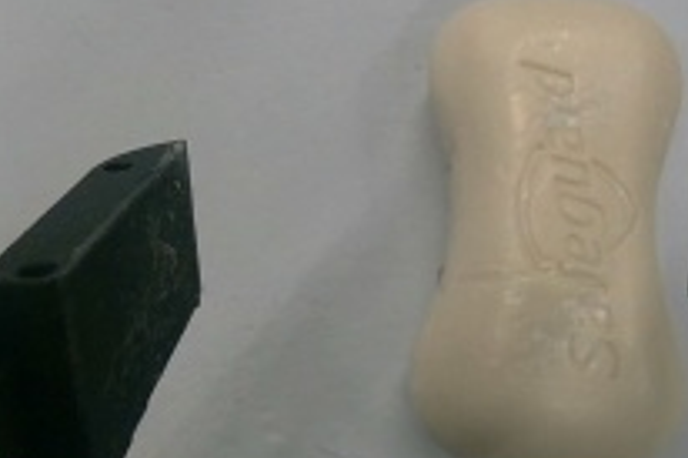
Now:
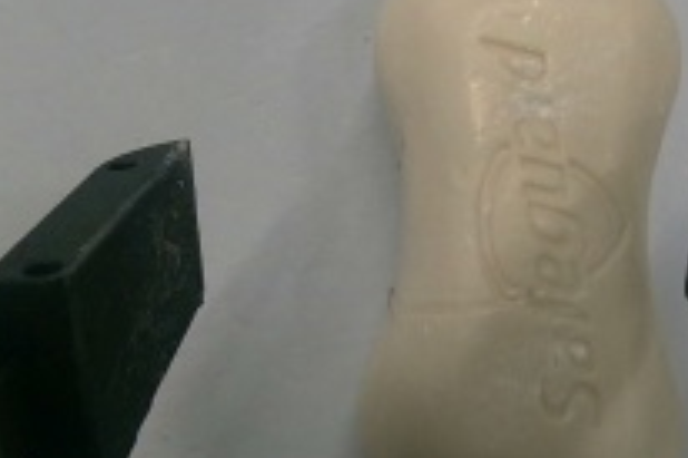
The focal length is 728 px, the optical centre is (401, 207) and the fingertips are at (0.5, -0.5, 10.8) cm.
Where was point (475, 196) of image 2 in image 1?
[516, 187]
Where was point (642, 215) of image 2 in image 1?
[652, 206]
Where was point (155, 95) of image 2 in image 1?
[237, 108]
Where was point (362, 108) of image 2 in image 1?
[415, 123]
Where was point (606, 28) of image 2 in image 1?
[622, 55]
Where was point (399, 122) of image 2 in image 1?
[450, 130]
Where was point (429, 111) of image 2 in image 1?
[477, 120]
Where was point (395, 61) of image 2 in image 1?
[448, 81]
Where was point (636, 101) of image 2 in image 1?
[646, 115]
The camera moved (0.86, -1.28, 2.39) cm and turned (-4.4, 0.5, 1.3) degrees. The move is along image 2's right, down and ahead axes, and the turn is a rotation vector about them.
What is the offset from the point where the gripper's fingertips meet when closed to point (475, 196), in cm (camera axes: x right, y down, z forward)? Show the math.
In image 1: (516, 187)
Lens distortion: small
With the camera's turn undone = (516, 187) rotated by (4.4, -0.5, -1.3) degrees = (509, 128)
Parallax in y = 128 − 196 = -68 px
Pixels from centre = 128 − 207 = -79 px
Depth = (focal length × move down − pixels from centre × move ahead) / parallax = (728 × (-1.28) − (-79) × 2.39) / (-68) = (-931.84 − (-188.81)) / (-68) = -743.03 / (-68) = 10.9 cm
Right of the camera = (x − centre x) × depth / focal length = (475 − 401) × 10.9 / 728 = 1.1 cm
Down from the camera = (y − centre y) × depth / focal length = (196 − 207) × 10.9 / 728 = -0.2 cm
Offset = (right, down, depth) − fingertips = (1.1, -0.2, 10.9) − (0.5, -0.5, 10.8) = (0.6, 0.3, 0.1) cm
Between the fingers? yes
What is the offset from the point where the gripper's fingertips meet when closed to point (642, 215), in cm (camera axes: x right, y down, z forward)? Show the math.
In image 1: (652, 206)
Lens distortion: small
With the camera's turn undone = (652, 206) rotated by (4.4, -0.5, -1.3) degrees = (645, 144)
Parallax in y = 144 − 215 = -71 px
Pixels from centre = 144 − 207 = -63 px
Depth = (focal length × move down − pixels from centre × move ahead) / parallax = (728 × (-1.28) − (-63) × 2.39) / (-71) = (-931.84 − (-150.57)) / (-71) = -781.27 / (-71) = 11.0 cm
Right of the camera = (x − centre x) × depth / focal length = (642 − 401) × 11.0 / 728 = 3.6 cm
Down from the camera = (y − centre y) × depth / focal length = (215 − 207) × 11.0 / 728 = 0.1 cm
Offset = (right, down, depth) − fingertips = (3.6, 0.1, 11.0) − (0.5, -0.5, 10.8) = (3.1, 0.6, 0.2) cm
Between the fingers? maybe
